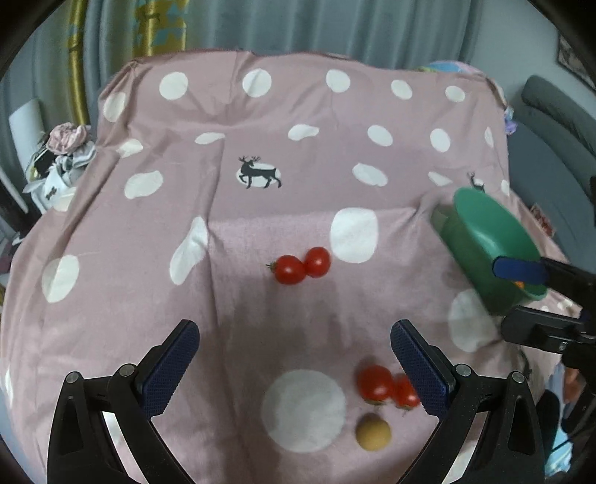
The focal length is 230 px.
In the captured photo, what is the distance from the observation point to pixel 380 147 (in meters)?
0.468

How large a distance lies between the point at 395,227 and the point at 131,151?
0.497 metres

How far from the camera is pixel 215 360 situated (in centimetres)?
14.3

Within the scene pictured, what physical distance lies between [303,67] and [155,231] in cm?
48.7

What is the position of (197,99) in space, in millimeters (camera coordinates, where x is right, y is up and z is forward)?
(-214, 338, 382)

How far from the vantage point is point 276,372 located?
16.6 centimetres

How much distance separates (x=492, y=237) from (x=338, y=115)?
0.431 metres

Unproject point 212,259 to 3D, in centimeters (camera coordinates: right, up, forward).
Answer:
(-7.8, -0.5, 20.5)

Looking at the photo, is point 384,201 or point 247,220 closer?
point 247,220

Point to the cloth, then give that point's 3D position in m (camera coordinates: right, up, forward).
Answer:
(261, 209), at (-0.041, 0.054, 0.267)

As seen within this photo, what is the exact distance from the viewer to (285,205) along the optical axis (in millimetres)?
286

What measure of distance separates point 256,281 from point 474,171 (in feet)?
2.221

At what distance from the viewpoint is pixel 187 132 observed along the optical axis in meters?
0.408

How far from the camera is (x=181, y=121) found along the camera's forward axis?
40.0 cm

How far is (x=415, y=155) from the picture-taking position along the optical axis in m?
0.481

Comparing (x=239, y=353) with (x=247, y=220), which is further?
(x=247, y=220)

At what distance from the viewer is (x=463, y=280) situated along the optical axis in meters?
0.212

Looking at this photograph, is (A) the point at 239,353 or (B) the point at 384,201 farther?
(B) the point at 384,201
